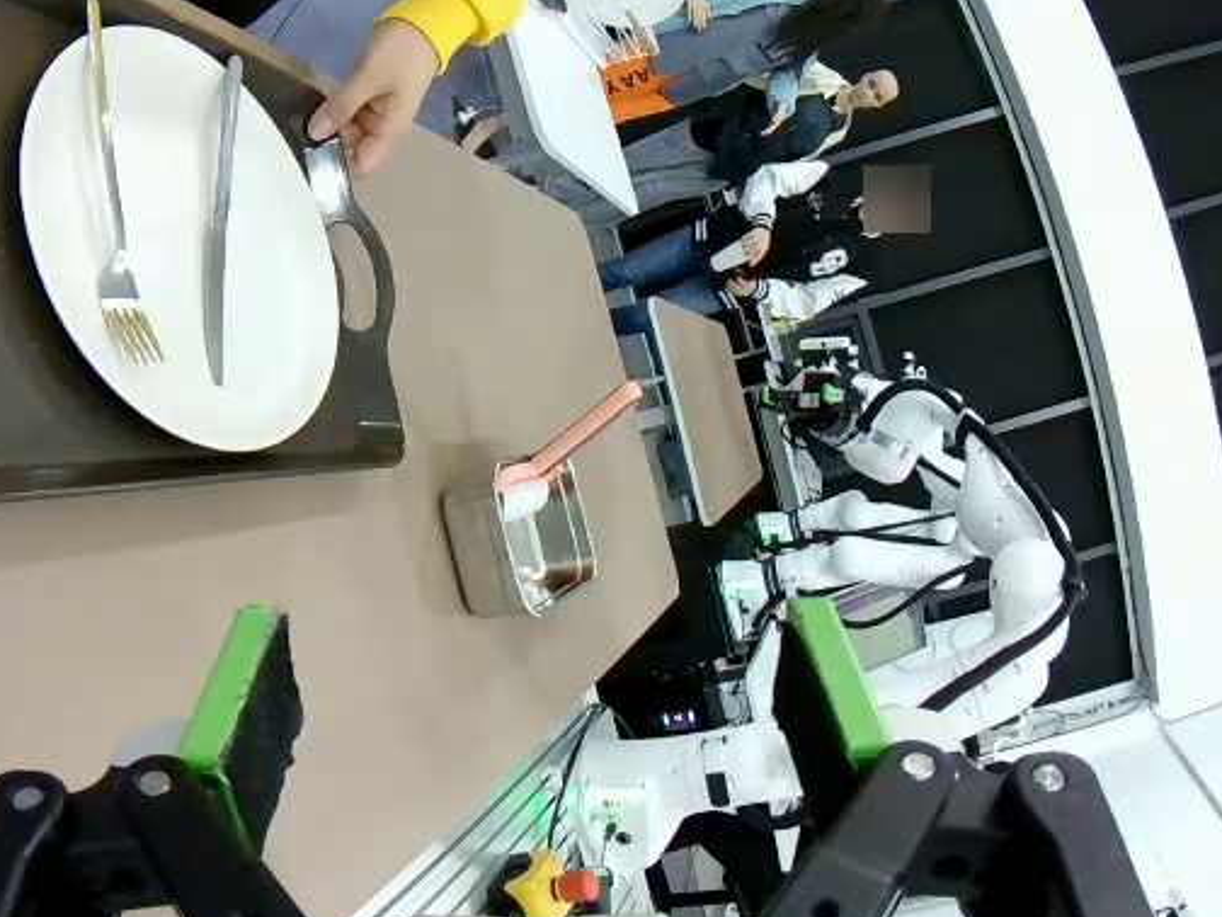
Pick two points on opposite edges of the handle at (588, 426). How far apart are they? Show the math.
Physical span ≈ 10.8 cm
Edges: (534, 472), (636, 386)
Apparent span = √((636 − 534)² + (472 − 386)²) = 133 px
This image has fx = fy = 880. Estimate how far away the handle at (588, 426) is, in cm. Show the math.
Depth = focal length × physical span / apparent span = 880 × 10.8 / 133 = 71.5 cm
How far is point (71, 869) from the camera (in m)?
0.09
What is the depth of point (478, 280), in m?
0.88
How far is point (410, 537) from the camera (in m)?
0.63
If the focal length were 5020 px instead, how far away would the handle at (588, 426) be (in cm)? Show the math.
Depth = focal length × physical span / apparent span = 5020 × 10.8 / 133 = 407.6 cm
